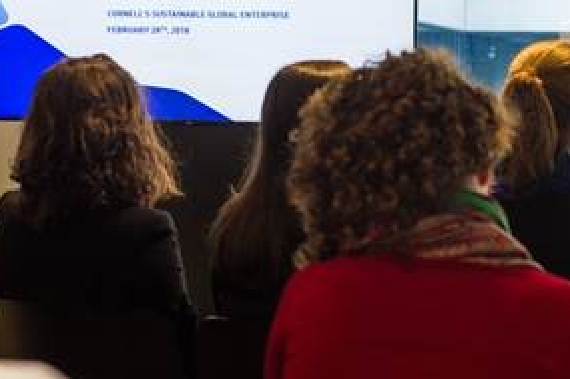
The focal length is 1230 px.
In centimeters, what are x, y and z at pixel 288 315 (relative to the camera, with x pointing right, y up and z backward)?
(1, -21, -208)

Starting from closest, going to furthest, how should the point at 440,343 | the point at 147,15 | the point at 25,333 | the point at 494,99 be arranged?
the point at 440,343, the point at 494,99, the point at 25,333, the point at 147,15

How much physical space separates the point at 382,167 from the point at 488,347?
376mm

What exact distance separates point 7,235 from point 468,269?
1416 millimetres

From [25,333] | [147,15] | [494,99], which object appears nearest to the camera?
[494,99]

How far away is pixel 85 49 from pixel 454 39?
6.79 ft

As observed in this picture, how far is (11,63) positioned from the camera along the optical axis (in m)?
5.75

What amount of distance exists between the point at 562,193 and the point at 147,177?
3.24 ft

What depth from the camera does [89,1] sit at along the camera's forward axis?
18.8 ft

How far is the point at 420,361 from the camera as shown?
190cm

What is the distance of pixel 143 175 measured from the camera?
9.81 ft

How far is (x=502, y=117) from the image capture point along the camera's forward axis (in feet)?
7.33

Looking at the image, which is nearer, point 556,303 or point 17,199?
point 556,303

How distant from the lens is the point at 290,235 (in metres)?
2.68

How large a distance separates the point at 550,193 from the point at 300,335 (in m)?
1.00

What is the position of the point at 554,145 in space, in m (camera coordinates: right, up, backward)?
(0.64, 0.10, -2.90)

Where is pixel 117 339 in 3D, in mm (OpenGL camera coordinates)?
(-358, -321, -2680)

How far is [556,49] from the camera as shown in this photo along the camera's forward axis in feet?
10.3

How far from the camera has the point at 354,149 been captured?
214 centimetres

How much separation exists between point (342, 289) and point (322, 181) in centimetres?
26

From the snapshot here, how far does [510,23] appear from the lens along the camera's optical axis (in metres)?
6.51

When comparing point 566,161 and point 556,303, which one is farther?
point 566,161

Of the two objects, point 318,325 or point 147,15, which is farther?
point 147,15
